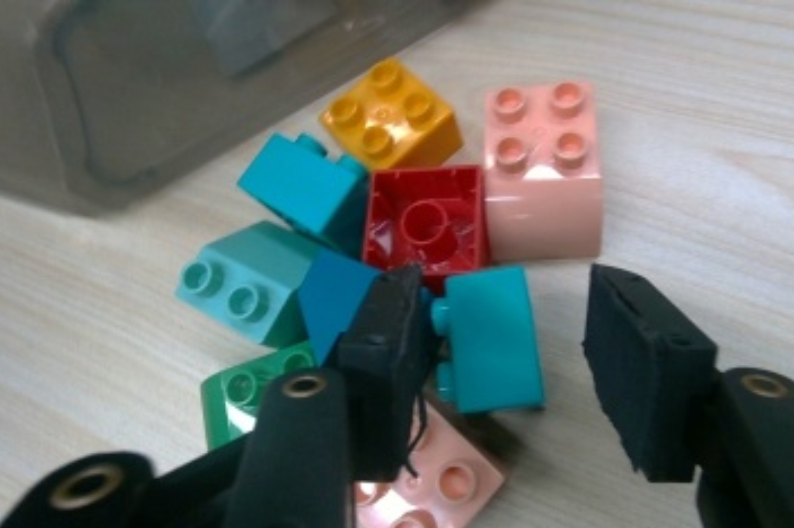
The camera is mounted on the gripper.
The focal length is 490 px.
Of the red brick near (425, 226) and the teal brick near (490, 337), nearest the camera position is the teal brick.
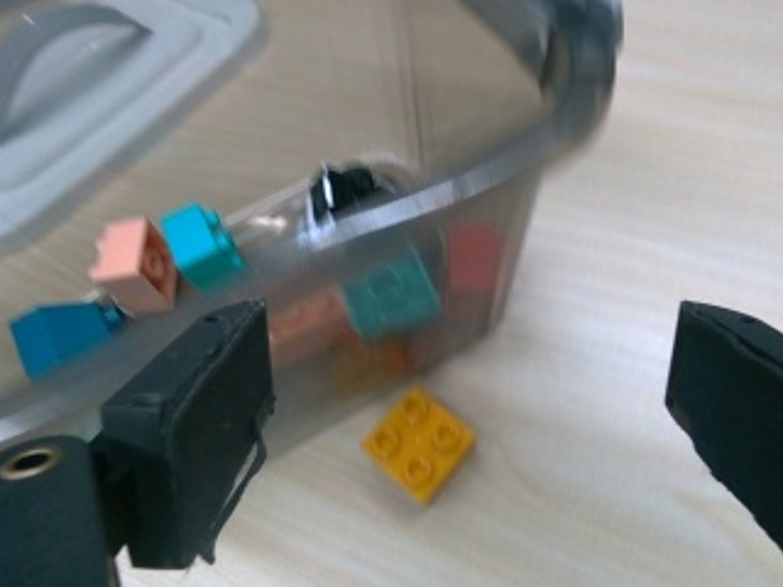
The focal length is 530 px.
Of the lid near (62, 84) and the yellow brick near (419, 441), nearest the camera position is the yellow brick.
